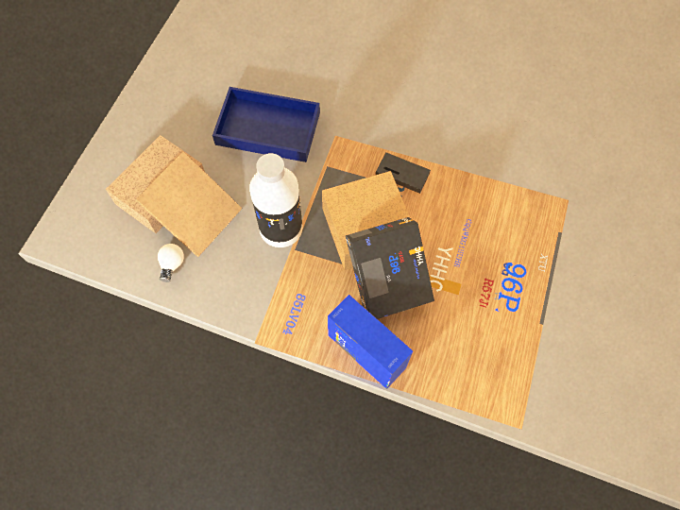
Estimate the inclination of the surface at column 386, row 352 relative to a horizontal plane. 0 degrees.
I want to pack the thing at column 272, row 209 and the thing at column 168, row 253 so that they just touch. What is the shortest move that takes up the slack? 98 mm.
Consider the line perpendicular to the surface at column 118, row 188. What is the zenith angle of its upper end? 0 degrees.
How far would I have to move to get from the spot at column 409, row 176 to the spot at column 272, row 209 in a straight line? 217 mm.
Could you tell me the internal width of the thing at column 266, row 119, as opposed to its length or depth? 76 mm.
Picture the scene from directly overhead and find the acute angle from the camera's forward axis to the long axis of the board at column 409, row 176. 66 degrees.
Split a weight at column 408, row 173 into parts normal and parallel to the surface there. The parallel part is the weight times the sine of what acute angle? 0 degrees.
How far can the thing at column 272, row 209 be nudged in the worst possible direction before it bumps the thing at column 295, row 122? 75 mm.
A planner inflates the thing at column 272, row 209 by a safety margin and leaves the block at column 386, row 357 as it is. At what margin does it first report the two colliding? 119 mm.
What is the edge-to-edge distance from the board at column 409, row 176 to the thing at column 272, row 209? 119 mm.
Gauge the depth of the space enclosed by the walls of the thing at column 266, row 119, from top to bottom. 19 mm.
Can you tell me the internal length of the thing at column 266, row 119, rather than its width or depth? 122 mm.
